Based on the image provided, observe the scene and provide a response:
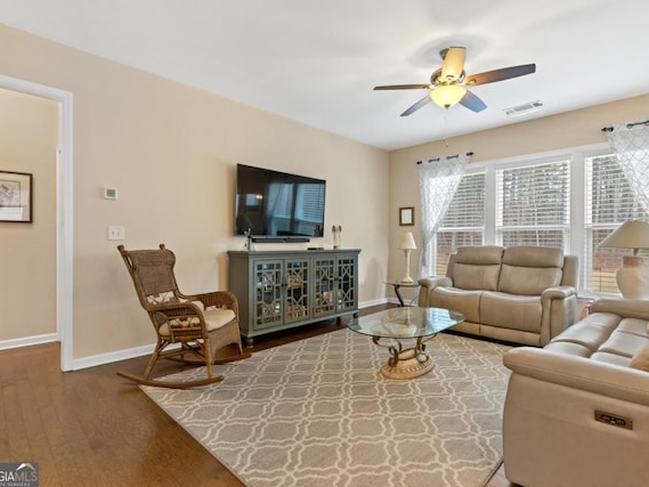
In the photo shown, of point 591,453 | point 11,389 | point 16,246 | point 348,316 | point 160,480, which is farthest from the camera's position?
point 348,316

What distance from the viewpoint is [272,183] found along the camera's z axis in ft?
13.3

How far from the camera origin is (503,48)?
2709 mm

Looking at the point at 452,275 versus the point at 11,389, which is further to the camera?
the point at 452,275

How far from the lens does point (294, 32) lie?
2547 mm

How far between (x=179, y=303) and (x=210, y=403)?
734 millimetres

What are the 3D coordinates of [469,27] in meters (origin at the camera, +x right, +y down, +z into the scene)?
(1.03, -1.53, 2.45)

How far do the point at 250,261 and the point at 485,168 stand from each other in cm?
346

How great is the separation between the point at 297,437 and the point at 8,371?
2596 mm

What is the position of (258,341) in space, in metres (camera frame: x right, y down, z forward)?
(-0.70, 1.04, 3.74)

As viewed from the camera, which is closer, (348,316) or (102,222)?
(102,222)

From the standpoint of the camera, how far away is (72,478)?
1551 mm

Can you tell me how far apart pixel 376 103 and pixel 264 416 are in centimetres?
325

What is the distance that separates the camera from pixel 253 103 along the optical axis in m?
3.89

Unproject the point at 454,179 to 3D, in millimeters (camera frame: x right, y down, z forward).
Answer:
(1877, -922, 4988)

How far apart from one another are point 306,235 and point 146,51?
2513mm

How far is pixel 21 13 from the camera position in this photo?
2.39m

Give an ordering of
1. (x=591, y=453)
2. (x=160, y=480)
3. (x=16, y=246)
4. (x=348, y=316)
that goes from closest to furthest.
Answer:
(x=591, y=453) < (x=160, y=480) < (x=16, y=246) < (x=348, y=316)

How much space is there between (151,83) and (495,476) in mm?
3844

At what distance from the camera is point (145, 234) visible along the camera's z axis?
10.6 feet

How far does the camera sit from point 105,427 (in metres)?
1.98

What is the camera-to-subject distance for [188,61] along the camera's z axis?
2988 millimetres

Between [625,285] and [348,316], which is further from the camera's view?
[348,316]
